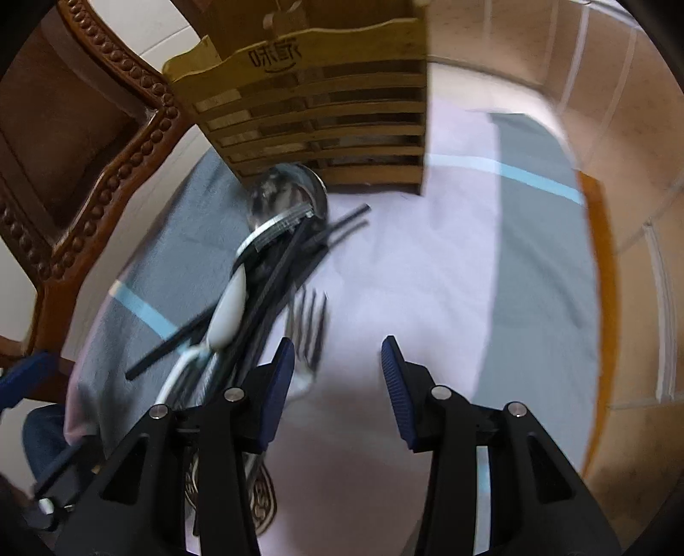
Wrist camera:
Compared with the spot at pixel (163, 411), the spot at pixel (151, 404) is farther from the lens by 8cm.
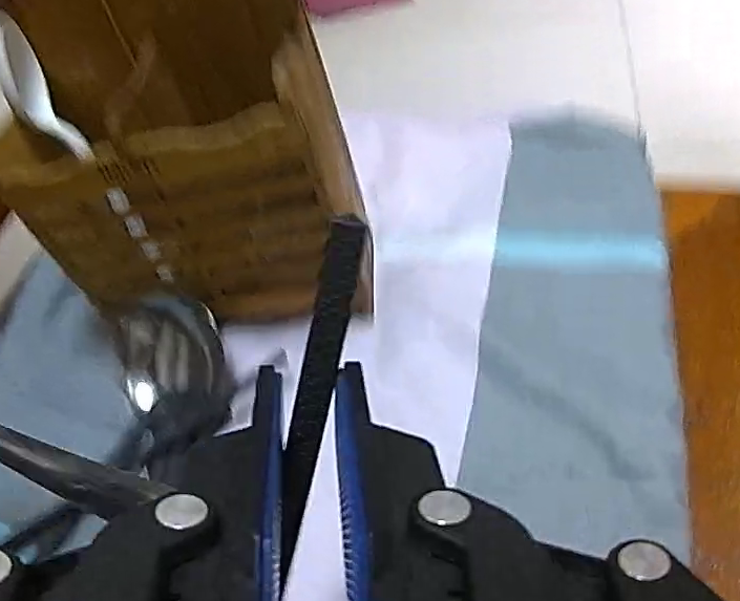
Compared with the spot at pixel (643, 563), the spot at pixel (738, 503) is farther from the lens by 15cm.
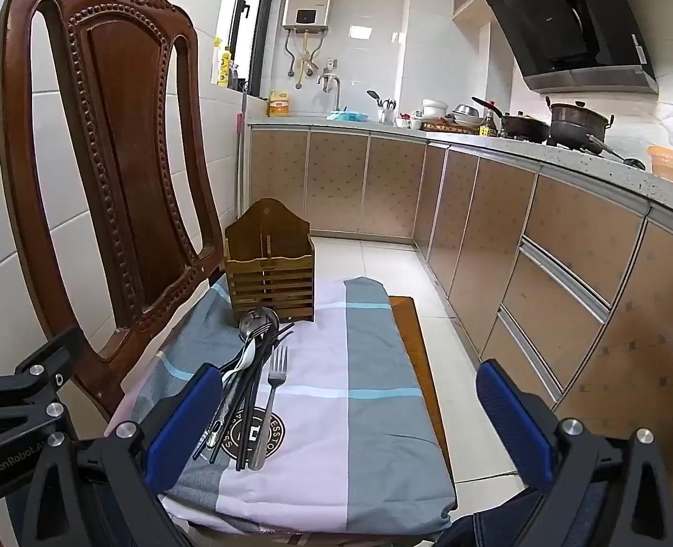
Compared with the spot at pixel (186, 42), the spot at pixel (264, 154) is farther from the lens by 144cm.
